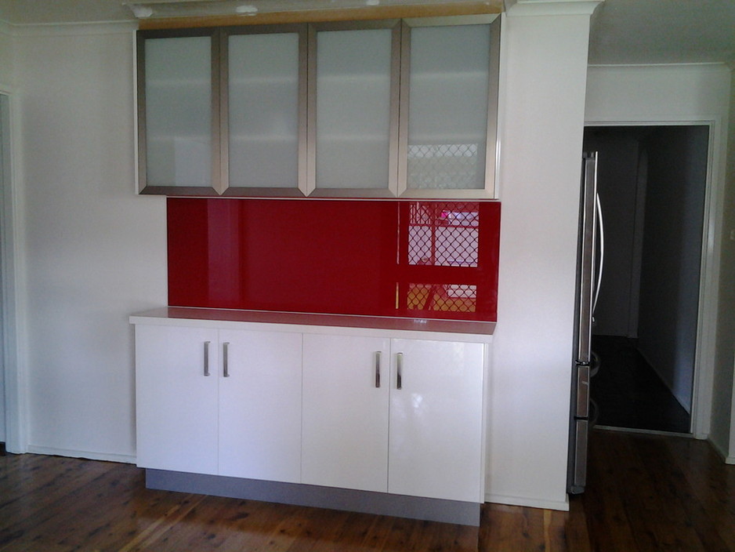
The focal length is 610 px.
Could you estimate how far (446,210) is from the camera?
123 inches

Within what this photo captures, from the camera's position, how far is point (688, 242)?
4.83m

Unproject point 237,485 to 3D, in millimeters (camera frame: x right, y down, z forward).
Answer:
(-656, 1060, 3109)

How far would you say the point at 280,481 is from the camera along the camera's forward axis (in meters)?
3.04

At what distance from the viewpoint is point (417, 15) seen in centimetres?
281

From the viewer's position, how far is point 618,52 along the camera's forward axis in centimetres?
363

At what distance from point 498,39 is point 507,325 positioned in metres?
1.35

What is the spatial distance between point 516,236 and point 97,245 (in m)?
2.32

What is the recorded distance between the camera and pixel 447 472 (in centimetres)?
284

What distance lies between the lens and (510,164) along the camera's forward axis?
3.03 m

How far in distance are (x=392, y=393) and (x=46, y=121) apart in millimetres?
2500

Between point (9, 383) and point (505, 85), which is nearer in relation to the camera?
point (505, 85)

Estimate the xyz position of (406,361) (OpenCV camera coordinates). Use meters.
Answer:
(0.18, 0.39, 2.85)

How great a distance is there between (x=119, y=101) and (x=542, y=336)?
8.54 ft

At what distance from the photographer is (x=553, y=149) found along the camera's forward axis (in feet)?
9.79

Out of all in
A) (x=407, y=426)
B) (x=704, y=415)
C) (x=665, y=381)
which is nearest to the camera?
(x=407, y=426)

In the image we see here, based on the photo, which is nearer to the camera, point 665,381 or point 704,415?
point 704,415

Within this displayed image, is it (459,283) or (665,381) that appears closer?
(459,283)

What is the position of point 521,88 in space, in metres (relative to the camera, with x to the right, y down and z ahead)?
(0.75, -0.91, 2.99)

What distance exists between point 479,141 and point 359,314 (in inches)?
43.2

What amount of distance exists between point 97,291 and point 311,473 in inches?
64.3

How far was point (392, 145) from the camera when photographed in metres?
2.85

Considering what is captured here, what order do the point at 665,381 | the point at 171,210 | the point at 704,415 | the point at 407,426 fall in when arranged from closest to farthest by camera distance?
the point at 407,426, the point at 171,210, the point at 704,415, the point at 665,381
